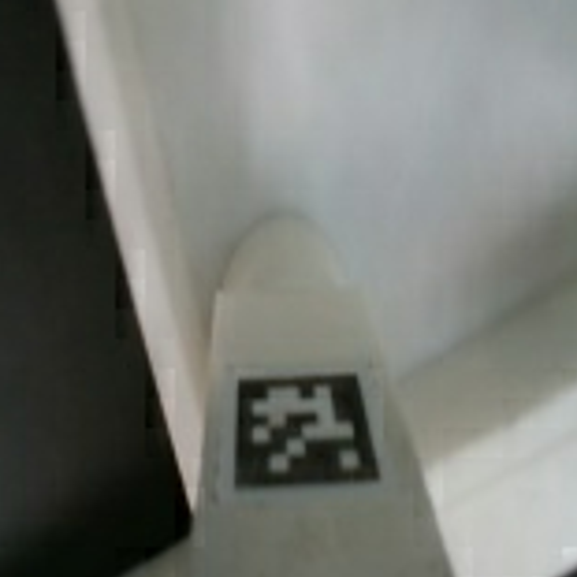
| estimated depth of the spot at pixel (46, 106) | 5.3 inches |
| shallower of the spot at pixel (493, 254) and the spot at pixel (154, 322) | the spot at pixel (154, 322) |
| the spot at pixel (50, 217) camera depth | 5.5 inches |
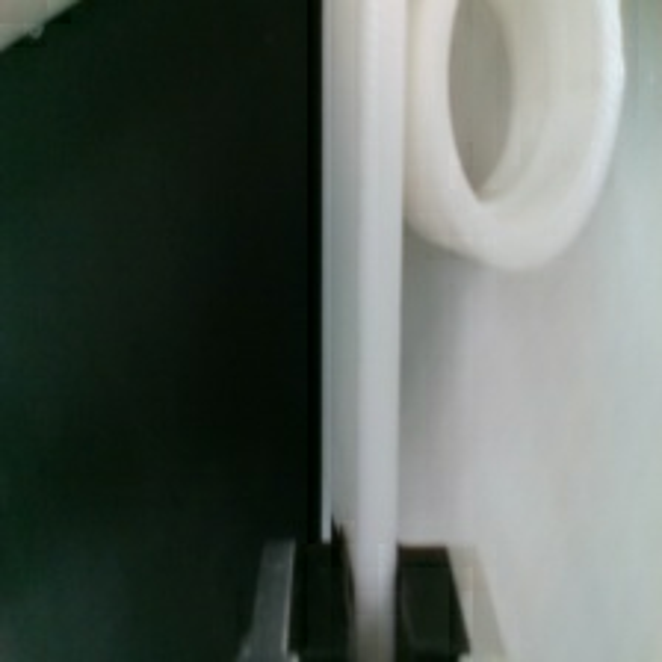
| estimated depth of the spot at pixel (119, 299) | 3.9 inches |
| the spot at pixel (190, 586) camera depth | 4.2 inches |
